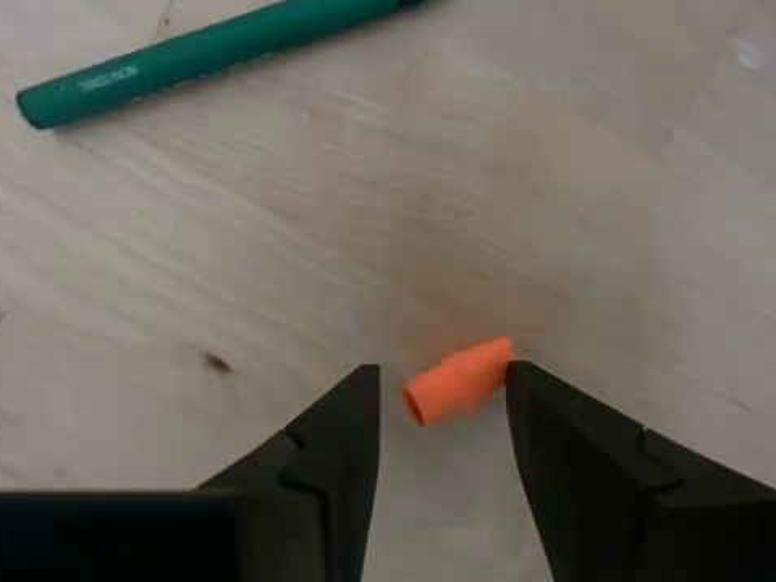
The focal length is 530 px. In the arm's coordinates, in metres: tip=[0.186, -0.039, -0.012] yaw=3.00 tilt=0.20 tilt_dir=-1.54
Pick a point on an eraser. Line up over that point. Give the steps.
Eraser: at (458, 383)
Where the gripper would land: (443, 383)
Error right in the image ≈ 0.003 m
Error up in the image ≈ 0.001 m
Image right, in the arm's axes = (cos(yaw), sin(yaw)) = (cos(3.00), sin(3.00)) = (-0.990, 0.141)
Image up, in the arm's axes = (-sin(yaw), cos(yaw)) = (-0.141, -0.990)
Move = error right × image right + error up × image up = 0.003 × (-0.990, 0.141) + 0.001 × (-0.141, -0.990) = (-0.003, -0.001) m
New position = tip + move = (0.186, -0.039) + (-0.003, -0.001) = (0.183, -0.040) m
Distance to move = √((-0.003)² + (-0.001)²) = 0.003 m
Lined up already (within 0.02 m)? 0.003 < 0.02, so yes
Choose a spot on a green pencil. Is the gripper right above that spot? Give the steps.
Green pencil: at (196, 60)
Where the gripper would land: (443, 383)
Error right in the image ≈ -0.047 m
Error up in the image ≈ 0.064 m
Image right, in the arm's axes = (cos(yaw), sin(yaw)) = (cos(3.00), sin(3.00)) = (-0.990, 0.141)
Image up, in the arm's axes = (-sin(yaw), cos(yaw)) = (-0.141, -0.990)
Move = error right × image right + error up × image up = -0.047 × (-0.990, 0.141) + 0.064 × (-0.141, -0.990) = (0.038, -0.070) m
New position = tip + move = (0.186, -0.039) + (0.038, -0.070) = (0.224, -0.109) m
Distance to move = √(0.038² + (-0.070)²) = 0.080 m
Lined up (within 0.02 m)? 0.080 ≥ 0.02, so no
